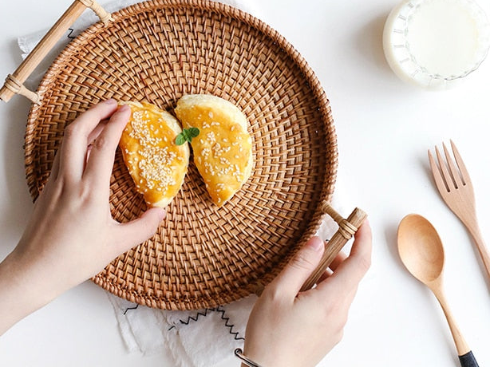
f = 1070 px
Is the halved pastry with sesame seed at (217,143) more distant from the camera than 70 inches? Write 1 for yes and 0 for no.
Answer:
0
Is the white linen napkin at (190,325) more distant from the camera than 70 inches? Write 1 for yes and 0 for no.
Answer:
0
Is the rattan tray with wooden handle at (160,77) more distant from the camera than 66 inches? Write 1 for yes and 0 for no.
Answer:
0
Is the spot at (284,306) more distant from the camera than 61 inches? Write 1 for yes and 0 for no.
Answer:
0
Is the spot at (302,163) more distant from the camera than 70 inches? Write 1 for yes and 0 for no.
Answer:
0
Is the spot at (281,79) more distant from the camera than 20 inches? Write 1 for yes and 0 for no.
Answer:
1
